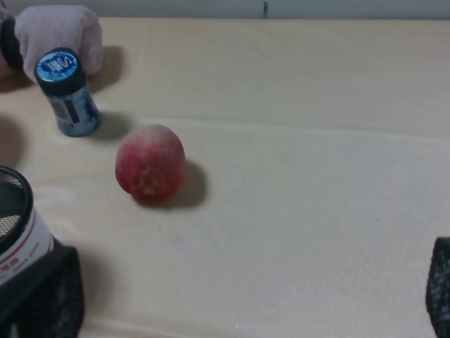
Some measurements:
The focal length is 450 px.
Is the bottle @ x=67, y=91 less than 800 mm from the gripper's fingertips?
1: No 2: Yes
2
